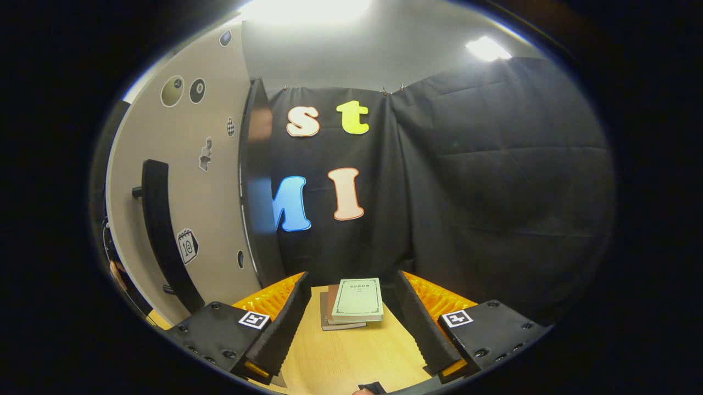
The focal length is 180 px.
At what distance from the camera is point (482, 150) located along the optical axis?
0.564 meters

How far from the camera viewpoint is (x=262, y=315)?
64mm

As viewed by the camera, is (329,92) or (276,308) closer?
(276,308)

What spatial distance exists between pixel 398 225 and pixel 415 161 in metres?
0.379

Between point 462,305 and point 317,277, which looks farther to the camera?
point 317,277

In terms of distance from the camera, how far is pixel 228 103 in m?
0.228

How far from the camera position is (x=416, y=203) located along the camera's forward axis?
0.825m

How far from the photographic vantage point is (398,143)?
2.918 ft

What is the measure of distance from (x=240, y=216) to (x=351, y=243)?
0.649m

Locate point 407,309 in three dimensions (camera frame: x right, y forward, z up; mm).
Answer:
(39, 99, -87)

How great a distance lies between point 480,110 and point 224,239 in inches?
39.25

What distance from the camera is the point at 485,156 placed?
55.9 centimetres

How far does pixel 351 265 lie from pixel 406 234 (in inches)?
13.63

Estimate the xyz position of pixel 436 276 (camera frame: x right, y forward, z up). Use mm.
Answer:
(421, 734, -424)

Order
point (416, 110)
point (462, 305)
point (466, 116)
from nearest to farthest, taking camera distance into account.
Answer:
point (462, 305) < point (466, 116) < point (416, 110)

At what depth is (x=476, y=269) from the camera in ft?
1.903

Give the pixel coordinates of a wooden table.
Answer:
(340,356)

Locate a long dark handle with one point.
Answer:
(165, 236)

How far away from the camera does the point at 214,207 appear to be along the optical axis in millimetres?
214
